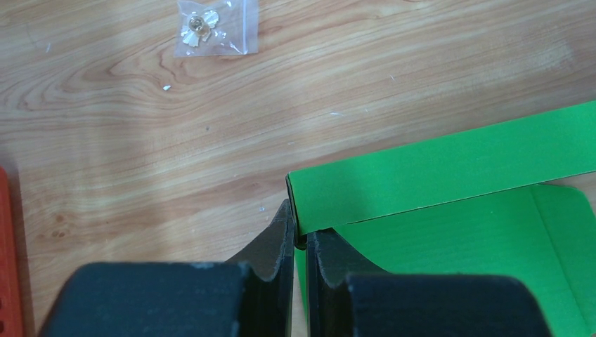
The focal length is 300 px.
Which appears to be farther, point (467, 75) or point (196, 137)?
point (196, 137)

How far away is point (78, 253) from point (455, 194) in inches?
9.20

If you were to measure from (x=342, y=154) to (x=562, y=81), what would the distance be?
133 mm

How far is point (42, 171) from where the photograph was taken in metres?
0.215

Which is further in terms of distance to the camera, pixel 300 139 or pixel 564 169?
pixel 300 139

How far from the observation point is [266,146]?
0.194m

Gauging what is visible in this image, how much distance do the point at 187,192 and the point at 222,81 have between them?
0.254 feet

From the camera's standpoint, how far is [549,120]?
0.324 feet

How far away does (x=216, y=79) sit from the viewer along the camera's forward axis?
20.4 cm

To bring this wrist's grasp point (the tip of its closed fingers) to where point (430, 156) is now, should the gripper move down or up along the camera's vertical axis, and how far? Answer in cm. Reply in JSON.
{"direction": "up", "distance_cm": 2.2}

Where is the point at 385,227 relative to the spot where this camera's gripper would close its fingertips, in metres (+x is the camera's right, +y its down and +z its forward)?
(0.048, 0.014, 0.022)

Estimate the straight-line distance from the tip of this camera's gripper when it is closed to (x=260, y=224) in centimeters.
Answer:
4.9

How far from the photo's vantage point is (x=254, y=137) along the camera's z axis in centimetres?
19.6

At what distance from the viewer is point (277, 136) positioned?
0.635 feet

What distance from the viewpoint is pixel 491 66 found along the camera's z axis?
0.180m

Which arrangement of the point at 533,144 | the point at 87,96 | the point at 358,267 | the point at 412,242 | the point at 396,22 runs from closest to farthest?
the point at 358,267 < the point at 533,144 < the point at 412,242 < the point at 396,22 < the point at 87,96

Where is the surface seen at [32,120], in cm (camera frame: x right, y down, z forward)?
(-20.0, -3.8, 22.2)

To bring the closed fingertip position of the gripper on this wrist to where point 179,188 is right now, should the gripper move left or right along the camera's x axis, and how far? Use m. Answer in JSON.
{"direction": "left", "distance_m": 0.080}

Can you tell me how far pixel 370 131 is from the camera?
0.609 ft

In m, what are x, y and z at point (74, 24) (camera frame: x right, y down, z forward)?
(-0.172, -0.110, 0.226)

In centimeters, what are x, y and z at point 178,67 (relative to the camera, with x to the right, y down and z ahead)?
(-8.7, -7.2, 20.9)

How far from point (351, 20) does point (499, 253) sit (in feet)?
0.535

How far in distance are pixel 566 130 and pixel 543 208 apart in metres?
0.083

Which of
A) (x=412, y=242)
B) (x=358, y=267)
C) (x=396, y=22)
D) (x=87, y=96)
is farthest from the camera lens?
(x=87, y=96)

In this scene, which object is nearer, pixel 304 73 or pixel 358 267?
pixel 358 267

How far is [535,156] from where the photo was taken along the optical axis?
9.6 cm

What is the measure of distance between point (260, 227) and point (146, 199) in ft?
0.265
